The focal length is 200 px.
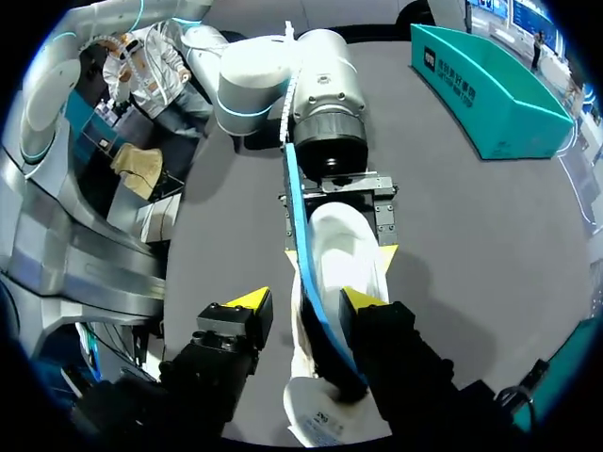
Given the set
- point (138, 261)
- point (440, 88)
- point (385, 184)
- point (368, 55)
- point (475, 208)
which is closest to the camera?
point (385, 184)

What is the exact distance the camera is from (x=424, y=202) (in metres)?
0.24

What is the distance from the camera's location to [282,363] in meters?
0.21

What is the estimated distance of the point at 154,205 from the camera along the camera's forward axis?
793mm

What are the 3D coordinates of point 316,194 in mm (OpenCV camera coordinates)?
(11, -25, 215)

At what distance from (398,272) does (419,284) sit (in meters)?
0.03

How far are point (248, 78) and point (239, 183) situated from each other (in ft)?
0.63

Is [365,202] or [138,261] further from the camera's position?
[138,261]

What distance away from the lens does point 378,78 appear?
0.39 m

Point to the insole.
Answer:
(301,254)

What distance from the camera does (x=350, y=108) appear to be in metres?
0.21

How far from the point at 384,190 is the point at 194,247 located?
32.5 cm

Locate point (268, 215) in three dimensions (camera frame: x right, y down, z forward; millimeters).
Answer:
(-58, -3, 305)

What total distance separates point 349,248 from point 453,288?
0.17 m

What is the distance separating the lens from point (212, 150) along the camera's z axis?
0.43 metres

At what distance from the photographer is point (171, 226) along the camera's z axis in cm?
69.0

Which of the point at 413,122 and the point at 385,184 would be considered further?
the point at 413,122

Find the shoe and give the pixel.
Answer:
(343, 254)

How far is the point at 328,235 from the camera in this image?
0.16m
